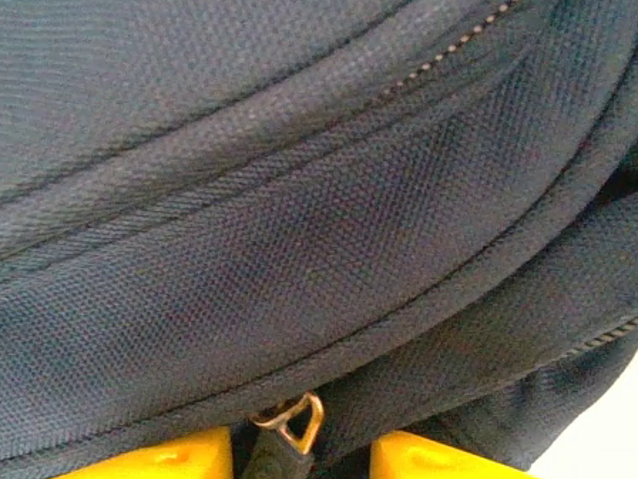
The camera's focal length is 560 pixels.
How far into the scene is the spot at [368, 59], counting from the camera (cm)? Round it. Its depth is about 6 centimeters.
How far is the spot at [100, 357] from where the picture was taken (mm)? Approximately 75 millimeters.
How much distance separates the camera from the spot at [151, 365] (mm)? Roughly 76 millimeters.
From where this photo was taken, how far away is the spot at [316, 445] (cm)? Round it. I'd say 9 centimeters.
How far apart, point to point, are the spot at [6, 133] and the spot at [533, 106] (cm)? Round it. Just about 7 centimeters.
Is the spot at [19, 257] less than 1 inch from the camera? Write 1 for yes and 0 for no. 0
